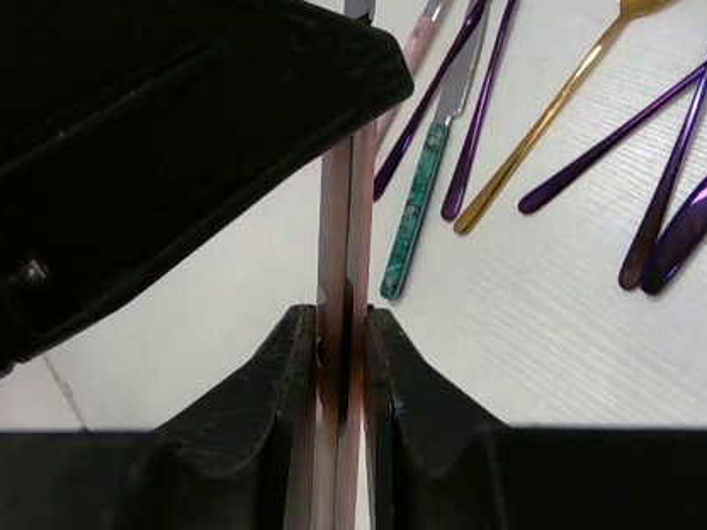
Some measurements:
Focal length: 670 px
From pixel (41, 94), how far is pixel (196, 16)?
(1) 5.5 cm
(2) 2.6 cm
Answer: 2
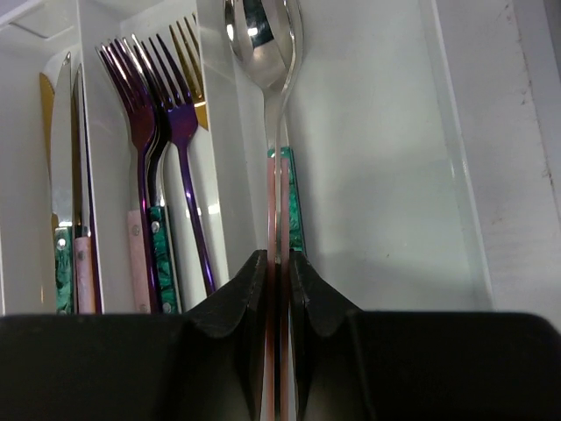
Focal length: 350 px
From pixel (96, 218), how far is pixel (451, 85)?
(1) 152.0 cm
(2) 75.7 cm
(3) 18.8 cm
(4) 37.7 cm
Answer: 3
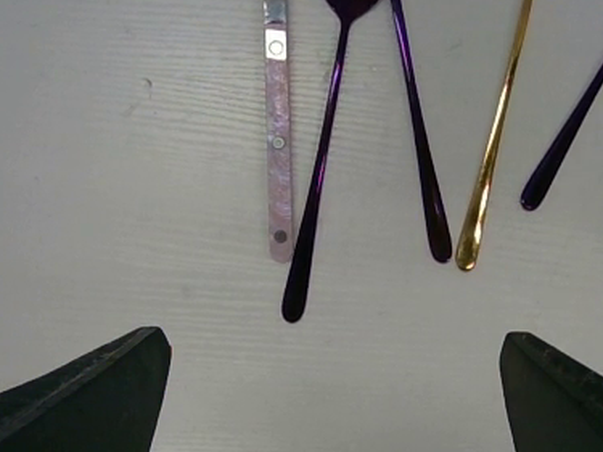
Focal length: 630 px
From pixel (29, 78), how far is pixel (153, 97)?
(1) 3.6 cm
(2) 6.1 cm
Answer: 2
